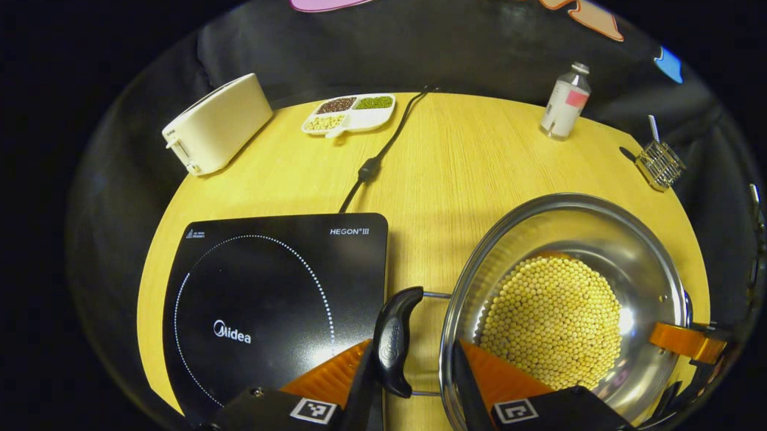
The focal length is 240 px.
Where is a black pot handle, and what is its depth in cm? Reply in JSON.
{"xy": [391, 330], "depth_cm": 12.7}
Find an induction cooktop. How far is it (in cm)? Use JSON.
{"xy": [277, 279], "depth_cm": 17.1}
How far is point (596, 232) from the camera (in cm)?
17.5
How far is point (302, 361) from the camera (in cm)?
14.1
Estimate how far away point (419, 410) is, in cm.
16.2
